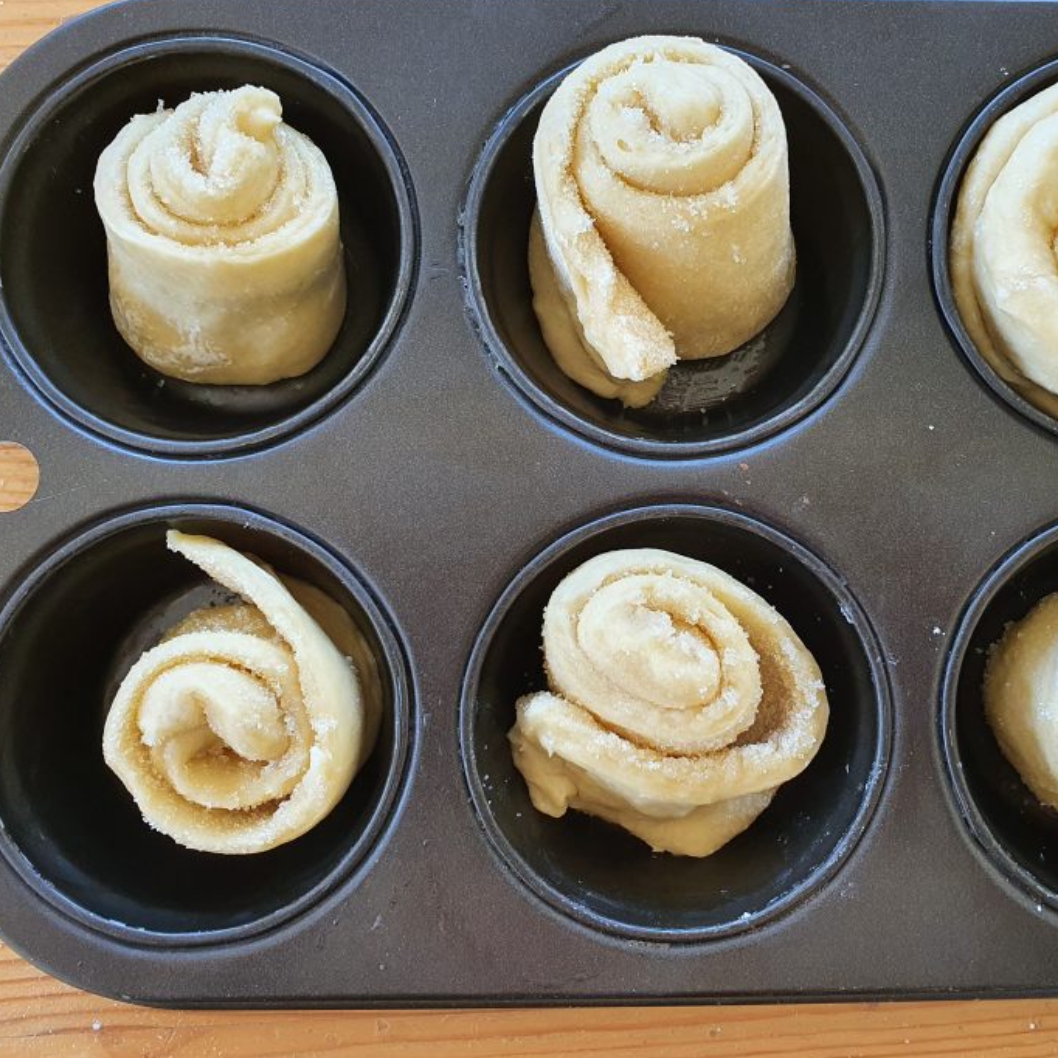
> What distance separates the raw dough roll at [658, 213] from the muffin tin at [568, 481]?
A. 0.096 m
B. 0.048 m
B
> please estimate depth for point [325, 604]
A. 0.300 m
B. 0.629 m
C. 0.143 m
A
> The muffin tin at [568, 481] — depth?
A. 0.291 m
B. 0.412 m
C. 0.206 m
A
> From the camera, how far is the muffin cup at [72, 705]?
A. 1.043 m
B. 0.309 m
C. 0.567 m
D. 0.168 m
B
